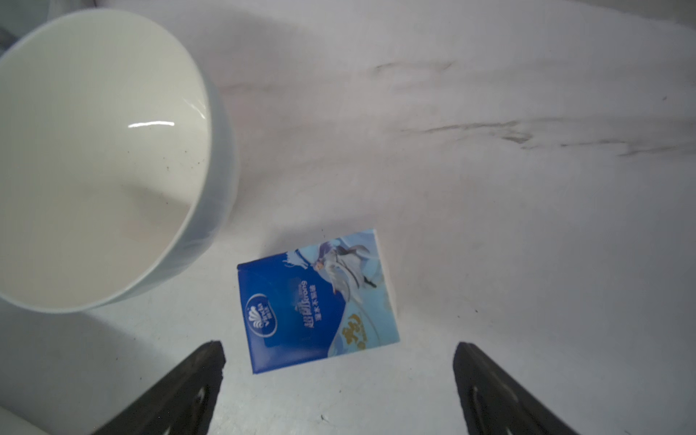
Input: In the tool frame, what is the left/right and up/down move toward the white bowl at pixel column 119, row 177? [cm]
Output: Move 14.0 centimeters to the left and 4.1 centimeters up.
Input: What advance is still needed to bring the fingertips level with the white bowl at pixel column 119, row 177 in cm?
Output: 8.4 centimeters along the approach axis.
